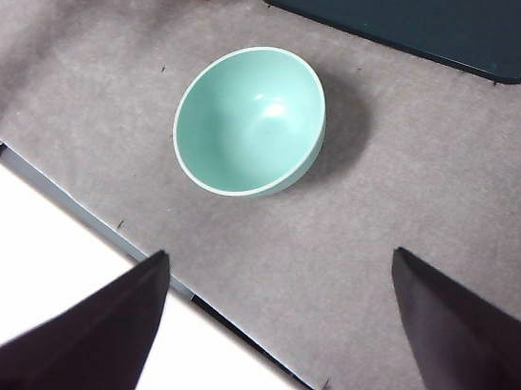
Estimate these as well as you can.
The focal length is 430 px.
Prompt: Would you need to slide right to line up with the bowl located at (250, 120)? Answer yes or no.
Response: No.

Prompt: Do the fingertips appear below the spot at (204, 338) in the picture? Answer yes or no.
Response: No.

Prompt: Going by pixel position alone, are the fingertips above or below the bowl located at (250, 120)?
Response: Below.

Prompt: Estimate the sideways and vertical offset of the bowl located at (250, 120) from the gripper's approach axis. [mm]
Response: 26 millimetres left / 29 millimetres down.

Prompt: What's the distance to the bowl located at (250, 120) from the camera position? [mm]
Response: 367 millimetres.

